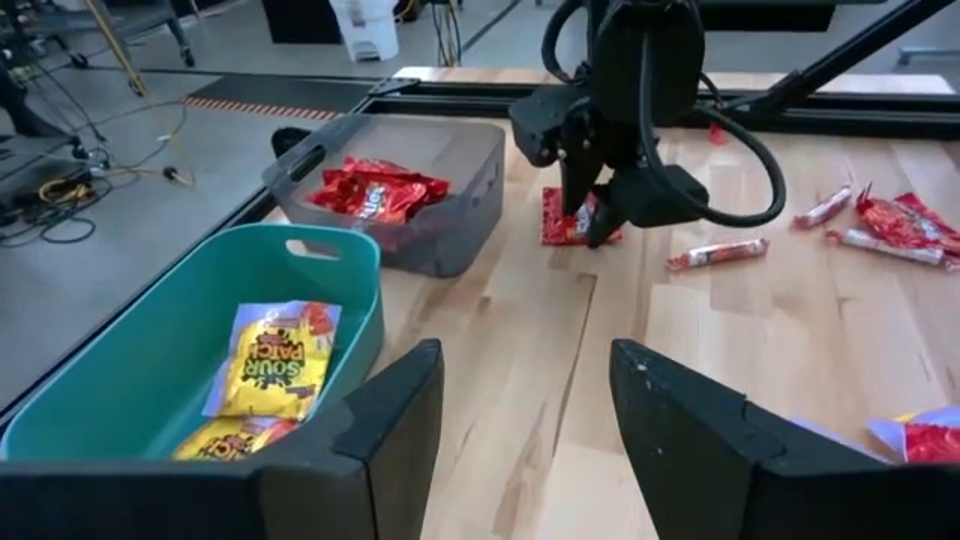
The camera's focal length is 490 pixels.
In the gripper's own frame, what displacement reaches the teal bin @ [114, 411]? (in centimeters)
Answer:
24.0 cm left; 12.7 cm down; 15.4 cm forward
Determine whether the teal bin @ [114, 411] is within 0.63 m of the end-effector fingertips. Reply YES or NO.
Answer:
YES
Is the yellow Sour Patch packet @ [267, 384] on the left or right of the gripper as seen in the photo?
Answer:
left
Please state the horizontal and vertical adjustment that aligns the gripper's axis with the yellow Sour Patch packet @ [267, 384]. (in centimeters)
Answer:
15.3 cm left; 12.1 cm down
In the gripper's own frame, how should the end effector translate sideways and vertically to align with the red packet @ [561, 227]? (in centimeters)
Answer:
6.0 cm right; 5.7 cm down
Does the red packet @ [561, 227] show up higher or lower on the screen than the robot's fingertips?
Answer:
higher
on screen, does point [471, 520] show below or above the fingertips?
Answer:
below
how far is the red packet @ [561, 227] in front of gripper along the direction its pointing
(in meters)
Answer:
0.342 m
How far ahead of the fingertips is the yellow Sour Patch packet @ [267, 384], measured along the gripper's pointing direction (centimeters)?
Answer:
17.6 cm
